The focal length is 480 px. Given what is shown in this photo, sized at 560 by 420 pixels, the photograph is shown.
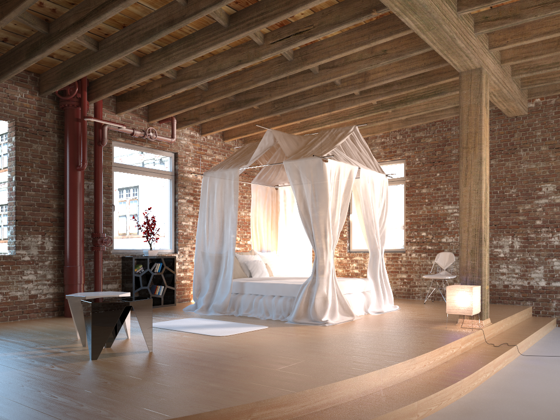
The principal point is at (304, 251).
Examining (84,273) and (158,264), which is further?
(158,264)

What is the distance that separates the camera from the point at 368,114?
8288mm

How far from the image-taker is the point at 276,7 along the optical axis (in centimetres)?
494

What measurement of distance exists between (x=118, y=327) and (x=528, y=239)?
6.44 metres

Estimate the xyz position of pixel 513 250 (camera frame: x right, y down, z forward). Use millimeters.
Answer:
(3497, -26, 8063)

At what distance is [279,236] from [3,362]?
5442mm

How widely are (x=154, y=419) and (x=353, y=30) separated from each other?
16.2ft

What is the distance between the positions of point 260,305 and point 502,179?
469 centimetres

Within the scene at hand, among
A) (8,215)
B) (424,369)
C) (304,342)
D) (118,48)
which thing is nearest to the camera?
(424,369)

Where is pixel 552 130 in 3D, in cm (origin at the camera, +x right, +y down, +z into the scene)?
(396, -194, 772)

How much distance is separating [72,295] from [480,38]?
5375 mm

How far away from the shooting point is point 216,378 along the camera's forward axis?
3478mm

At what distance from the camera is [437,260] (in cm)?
865

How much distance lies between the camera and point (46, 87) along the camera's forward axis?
21.5ft

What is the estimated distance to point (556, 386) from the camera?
4318 millimetres

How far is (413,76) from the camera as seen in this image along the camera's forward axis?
718 centimetres

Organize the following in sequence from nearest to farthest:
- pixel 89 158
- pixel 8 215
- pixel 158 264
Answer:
pixel 8 215 → pixel 89 158 → pixel 158 264

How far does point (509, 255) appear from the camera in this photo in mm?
8101

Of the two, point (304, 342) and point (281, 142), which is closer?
point (304, 342)

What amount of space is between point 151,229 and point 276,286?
2.63m

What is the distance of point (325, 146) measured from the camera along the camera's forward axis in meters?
6.44

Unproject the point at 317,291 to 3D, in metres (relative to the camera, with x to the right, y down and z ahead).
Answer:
(0.17, 0.49, 6.04)

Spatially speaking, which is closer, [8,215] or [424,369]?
[424,369]
